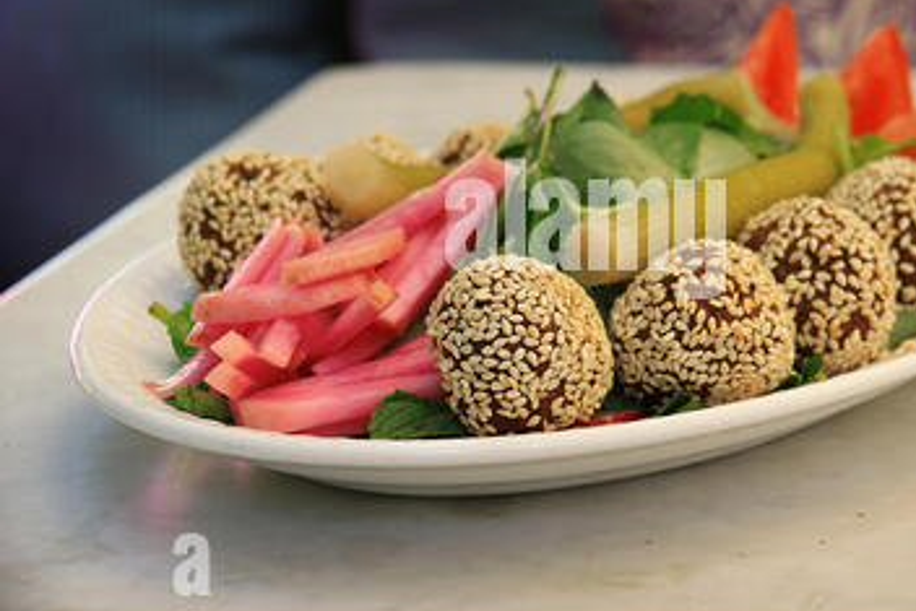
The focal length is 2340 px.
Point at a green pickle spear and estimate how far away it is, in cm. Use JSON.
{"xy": [737, 193], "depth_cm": 62.4}
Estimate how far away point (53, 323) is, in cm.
69.5
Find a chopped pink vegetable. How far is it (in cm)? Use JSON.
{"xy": [329, 404], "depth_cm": 55.1}
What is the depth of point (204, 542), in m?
0.548
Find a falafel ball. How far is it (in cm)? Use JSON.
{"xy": [703, 326], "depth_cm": 55.2}
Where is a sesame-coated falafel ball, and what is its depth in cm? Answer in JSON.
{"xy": [519, 347], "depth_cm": 53.6}
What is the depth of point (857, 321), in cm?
57.8
